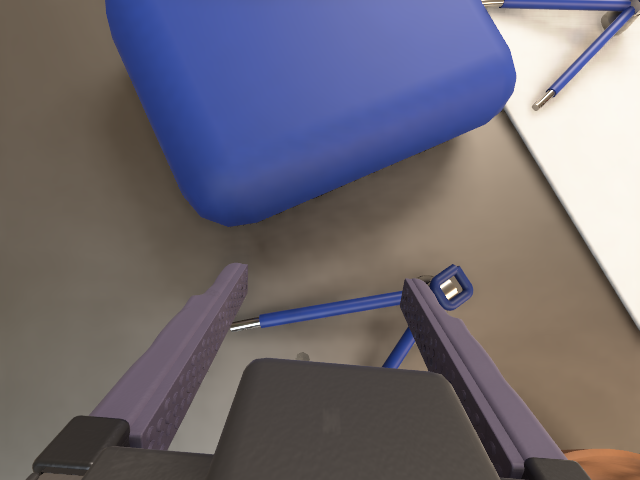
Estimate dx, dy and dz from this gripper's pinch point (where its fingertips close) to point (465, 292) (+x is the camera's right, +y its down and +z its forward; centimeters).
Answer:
(8.2, 0.6, 1.7)

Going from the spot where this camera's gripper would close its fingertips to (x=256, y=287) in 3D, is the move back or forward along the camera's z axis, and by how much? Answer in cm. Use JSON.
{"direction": "forward", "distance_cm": 2.8}

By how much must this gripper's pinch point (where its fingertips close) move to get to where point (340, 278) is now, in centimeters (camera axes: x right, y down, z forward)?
(1.0, 0.1, 3.7)

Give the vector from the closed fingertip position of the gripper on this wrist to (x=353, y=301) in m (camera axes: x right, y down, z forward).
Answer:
(0.017, 0.013, 0.021)

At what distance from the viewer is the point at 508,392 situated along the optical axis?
0.296ft

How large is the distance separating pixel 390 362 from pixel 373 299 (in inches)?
1.47

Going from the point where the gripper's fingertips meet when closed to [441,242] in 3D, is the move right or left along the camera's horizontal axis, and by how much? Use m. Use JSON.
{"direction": "right", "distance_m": 0.081}

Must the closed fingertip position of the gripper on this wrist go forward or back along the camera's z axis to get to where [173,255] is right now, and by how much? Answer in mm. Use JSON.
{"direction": "forward", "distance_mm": 25}

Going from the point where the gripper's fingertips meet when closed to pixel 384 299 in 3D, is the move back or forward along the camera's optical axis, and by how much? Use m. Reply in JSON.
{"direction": "forward", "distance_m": 0.021}

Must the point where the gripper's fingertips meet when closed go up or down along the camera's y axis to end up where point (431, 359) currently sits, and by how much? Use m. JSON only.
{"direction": "down", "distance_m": 0.021}

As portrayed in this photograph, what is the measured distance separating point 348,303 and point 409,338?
1.61 inches

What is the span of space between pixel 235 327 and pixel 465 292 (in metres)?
0.135

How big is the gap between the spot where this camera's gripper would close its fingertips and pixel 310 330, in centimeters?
4.4

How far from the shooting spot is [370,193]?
0.218m

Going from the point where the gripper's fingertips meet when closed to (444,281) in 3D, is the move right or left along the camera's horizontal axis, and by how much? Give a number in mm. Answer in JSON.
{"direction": "right", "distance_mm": 69}

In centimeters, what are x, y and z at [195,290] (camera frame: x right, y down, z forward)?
(-7.5, 3.0, 19.0)

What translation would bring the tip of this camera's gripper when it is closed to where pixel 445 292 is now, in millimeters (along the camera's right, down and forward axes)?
(70, 6, 16)

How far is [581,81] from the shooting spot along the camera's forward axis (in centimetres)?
25.6

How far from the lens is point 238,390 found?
43mm

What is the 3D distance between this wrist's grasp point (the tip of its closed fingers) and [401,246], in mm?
73
